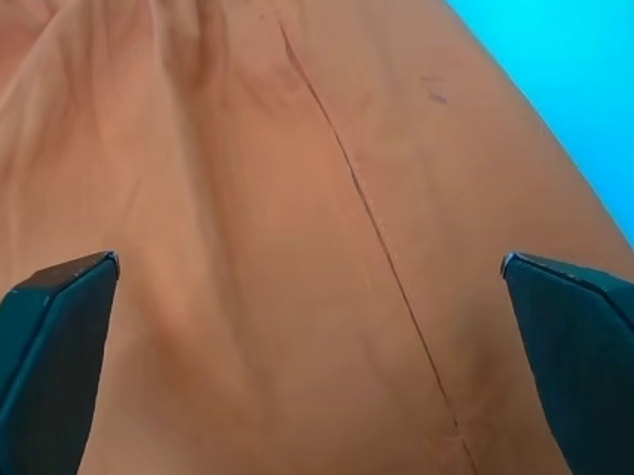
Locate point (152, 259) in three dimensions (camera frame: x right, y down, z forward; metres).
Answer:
(-0.038, 0.005, 0.133)

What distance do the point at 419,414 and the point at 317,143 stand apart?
7.1 cm

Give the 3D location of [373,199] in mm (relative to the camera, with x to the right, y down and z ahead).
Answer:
(13, -9, 141)

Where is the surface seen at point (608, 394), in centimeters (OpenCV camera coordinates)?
(3.8, 2.1, 8.1)

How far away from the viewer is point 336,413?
120mm

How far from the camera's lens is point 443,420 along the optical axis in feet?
0.389

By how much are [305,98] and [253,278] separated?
0.052 metres

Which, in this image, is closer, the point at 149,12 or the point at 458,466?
the point at 458,466

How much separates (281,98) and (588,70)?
0.304 ft

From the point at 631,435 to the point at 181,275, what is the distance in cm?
9.1

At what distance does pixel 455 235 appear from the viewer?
13.4 cm

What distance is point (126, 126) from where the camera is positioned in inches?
5.96

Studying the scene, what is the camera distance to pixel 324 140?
0.151 m

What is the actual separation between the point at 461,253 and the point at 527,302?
0.032 m

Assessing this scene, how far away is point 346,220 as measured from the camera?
0.141 metres

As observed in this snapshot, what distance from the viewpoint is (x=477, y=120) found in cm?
14.7

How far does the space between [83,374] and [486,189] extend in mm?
96

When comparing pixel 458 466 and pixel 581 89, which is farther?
pixel 581 89

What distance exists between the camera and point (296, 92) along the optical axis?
0.157 m

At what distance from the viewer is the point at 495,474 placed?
113 millimetres

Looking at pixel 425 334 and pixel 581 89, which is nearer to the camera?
pixel 425 334
